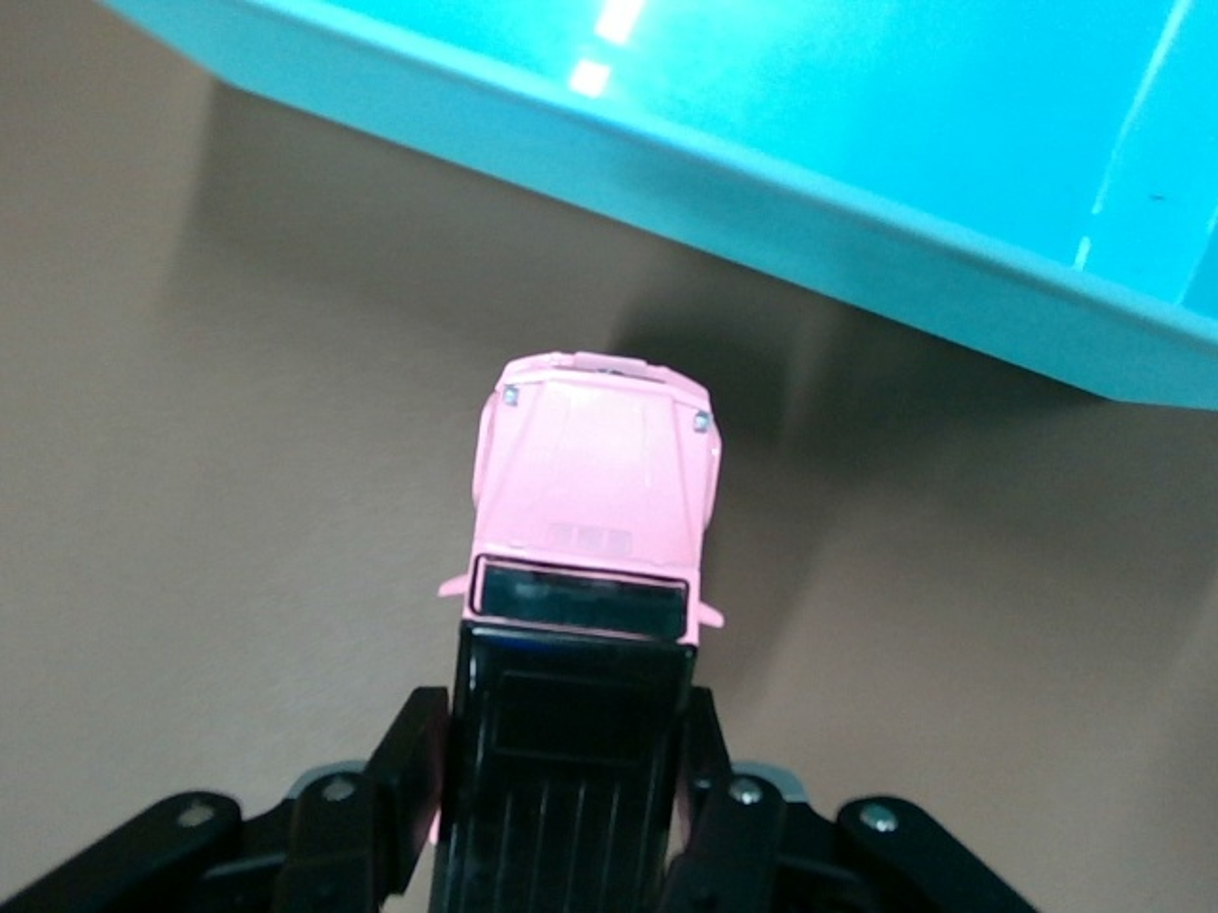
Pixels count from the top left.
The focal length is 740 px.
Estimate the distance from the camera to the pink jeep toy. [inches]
5.8
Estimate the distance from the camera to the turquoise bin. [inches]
7.8
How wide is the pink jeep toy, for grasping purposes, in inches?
1.9
